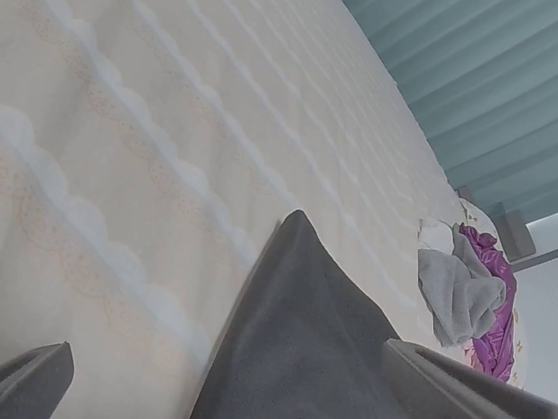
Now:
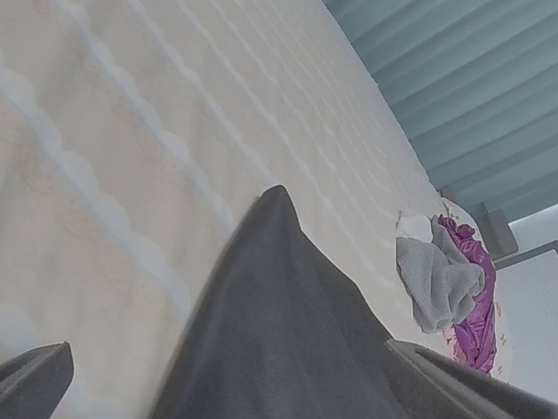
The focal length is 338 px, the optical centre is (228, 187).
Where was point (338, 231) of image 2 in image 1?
[361, 251]
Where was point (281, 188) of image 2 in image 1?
[301, 213]
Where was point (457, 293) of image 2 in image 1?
[478, 308]
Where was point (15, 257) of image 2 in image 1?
[20, 327]
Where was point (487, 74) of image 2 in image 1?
[507, 72]
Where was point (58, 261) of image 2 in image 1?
[68, 326]
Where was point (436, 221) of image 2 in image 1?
[457, 230]
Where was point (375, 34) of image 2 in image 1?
[392, 30]
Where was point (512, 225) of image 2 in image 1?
[530, 226]
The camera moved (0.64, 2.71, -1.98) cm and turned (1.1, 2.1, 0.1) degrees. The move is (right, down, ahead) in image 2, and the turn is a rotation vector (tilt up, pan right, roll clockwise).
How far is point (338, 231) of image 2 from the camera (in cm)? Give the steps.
In image 1: (361, 251)
Lens distortion: too large to triangulate
Depth by eye ≈ 38.0 cm
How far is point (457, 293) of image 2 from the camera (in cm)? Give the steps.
In image 1: (478, 308)
Lens distortion: too large to triangulate
Depth by eye ≈ 48.4 cm
